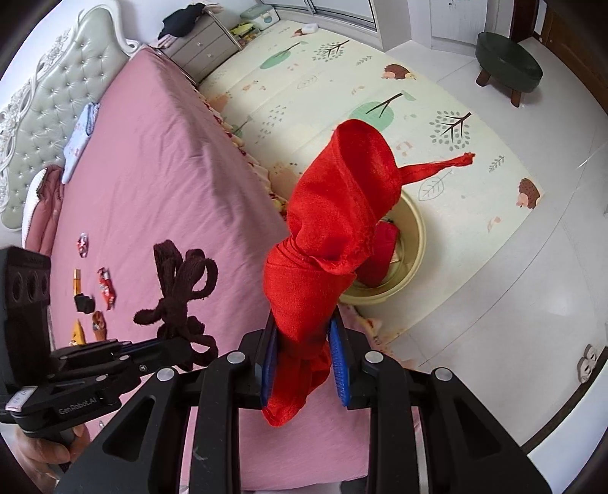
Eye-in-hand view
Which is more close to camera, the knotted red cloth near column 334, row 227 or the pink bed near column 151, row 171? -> the knotted red cloth
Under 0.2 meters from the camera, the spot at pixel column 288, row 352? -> yes
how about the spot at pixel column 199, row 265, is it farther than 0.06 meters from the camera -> yes
